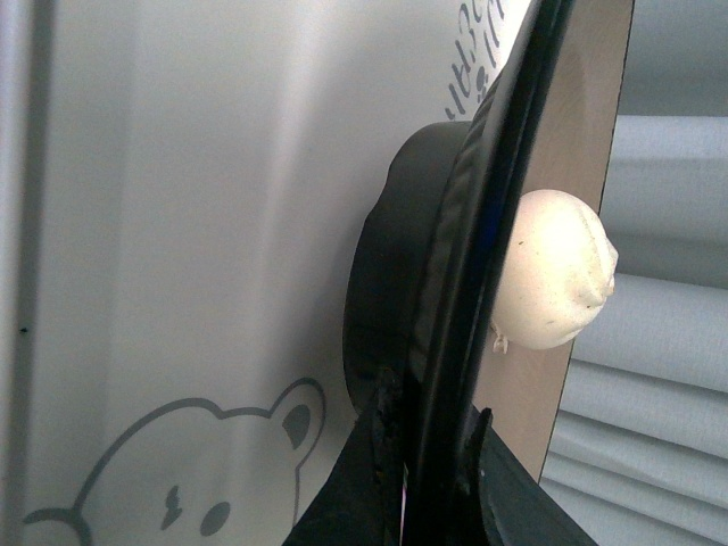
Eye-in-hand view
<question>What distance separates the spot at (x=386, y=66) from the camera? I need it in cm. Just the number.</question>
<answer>15.8</answer>
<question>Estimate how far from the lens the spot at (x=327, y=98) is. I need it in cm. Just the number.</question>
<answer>13.3</answer>
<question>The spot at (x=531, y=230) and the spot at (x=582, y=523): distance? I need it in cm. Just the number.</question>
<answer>25.1</answer>
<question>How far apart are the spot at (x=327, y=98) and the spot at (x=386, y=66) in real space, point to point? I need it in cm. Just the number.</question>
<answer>3.7</answer>
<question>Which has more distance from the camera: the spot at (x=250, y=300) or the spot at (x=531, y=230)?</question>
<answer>spot at (x=531, y=230)</answer>
